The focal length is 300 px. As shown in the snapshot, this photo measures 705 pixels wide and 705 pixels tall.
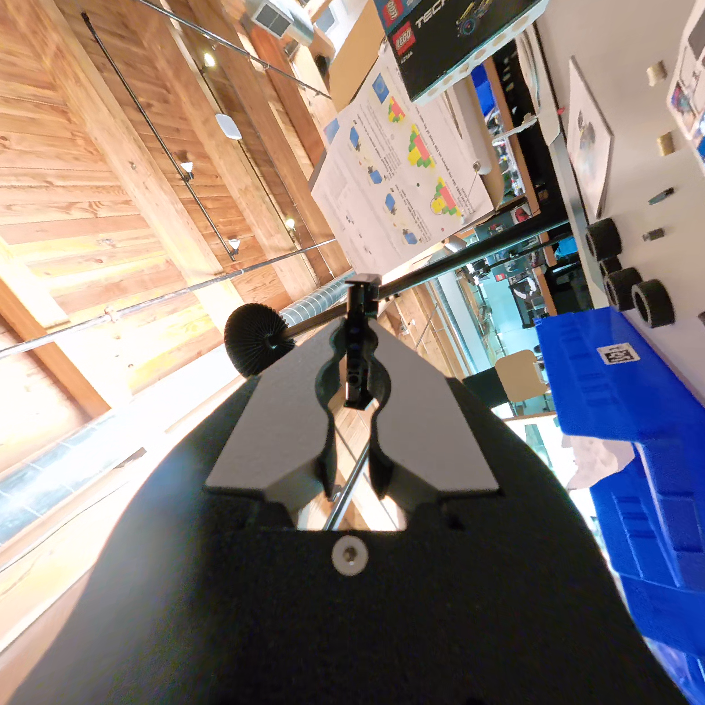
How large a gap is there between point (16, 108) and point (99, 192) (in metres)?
0.640

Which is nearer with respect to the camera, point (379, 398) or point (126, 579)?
point (126, 579)

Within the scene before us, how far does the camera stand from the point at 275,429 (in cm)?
7.8

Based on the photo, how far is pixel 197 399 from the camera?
1.871 metres

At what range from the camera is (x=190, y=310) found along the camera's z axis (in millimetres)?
2809

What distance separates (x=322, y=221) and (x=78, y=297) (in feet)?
10.957

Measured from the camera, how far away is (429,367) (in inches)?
3.97

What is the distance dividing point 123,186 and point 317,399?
352.5 cm

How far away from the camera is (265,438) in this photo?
0.248 feet

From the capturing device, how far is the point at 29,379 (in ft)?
6.109

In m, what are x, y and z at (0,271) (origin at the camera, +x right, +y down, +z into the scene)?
(-1.915, -0.440, 1.608)

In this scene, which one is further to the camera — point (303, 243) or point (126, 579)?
point (303, 243)

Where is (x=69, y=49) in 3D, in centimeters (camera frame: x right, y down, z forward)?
(-210.0, -225.3, 219.6)

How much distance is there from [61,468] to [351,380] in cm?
175.6

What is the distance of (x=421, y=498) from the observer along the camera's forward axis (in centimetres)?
6.6

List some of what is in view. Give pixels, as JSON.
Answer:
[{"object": "black beam", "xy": [358, 343]}]

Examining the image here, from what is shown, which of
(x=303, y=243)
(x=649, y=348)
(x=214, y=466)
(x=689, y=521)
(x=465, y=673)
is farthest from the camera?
(x=303, y=243)

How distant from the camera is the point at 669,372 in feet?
0.966
